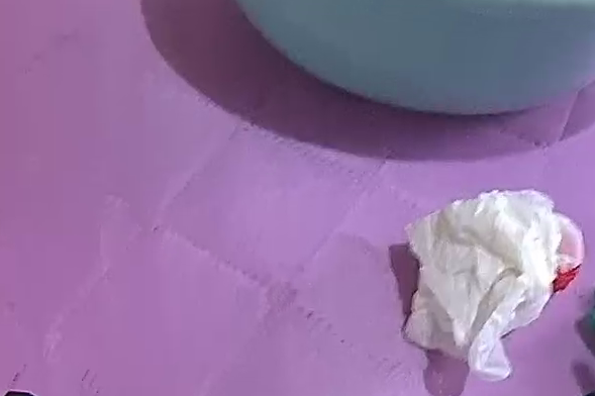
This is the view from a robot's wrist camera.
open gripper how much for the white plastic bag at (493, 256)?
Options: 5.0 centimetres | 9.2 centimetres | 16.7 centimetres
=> 5.0 centimetres
